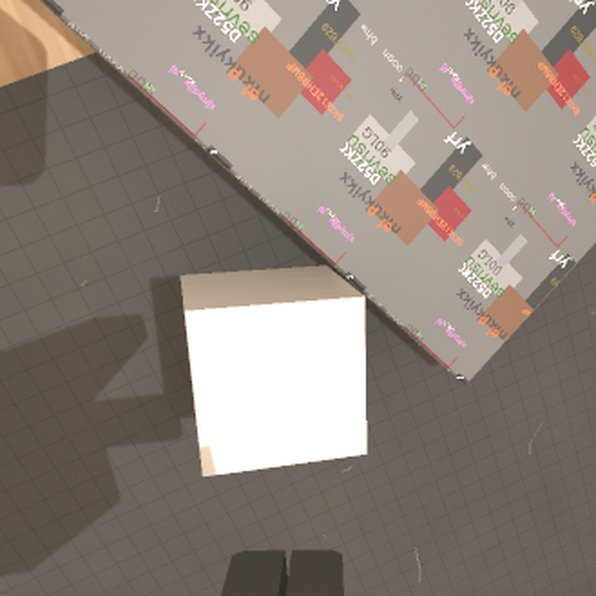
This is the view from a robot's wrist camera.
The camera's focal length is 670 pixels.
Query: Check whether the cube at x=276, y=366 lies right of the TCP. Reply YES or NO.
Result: NO
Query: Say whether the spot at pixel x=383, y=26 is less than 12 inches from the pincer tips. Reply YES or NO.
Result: YES
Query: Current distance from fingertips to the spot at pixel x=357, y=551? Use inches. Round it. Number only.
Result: 7
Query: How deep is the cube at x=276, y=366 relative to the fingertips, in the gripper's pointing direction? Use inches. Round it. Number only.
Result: 4
